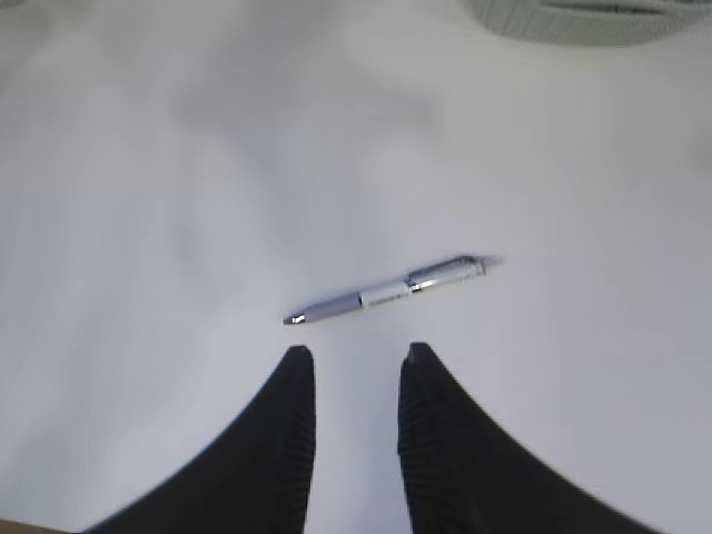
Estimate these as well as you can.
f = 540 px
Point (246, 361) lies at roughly 37.8 centimeters from the camera.
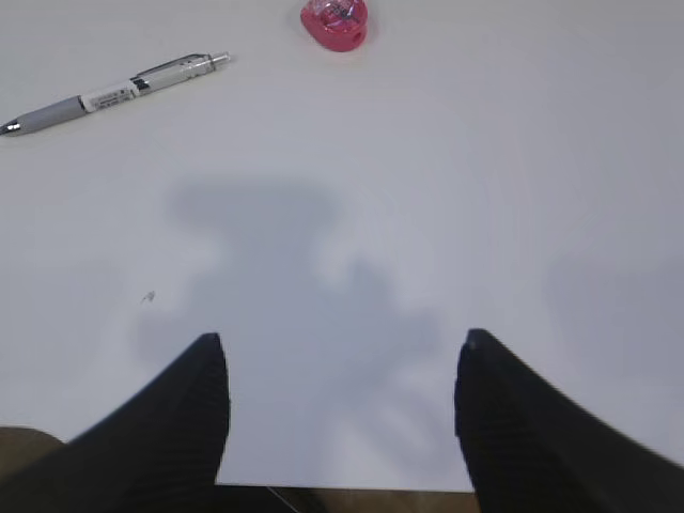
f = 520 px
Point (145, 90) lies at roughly 33.2 centimeters from the camera.
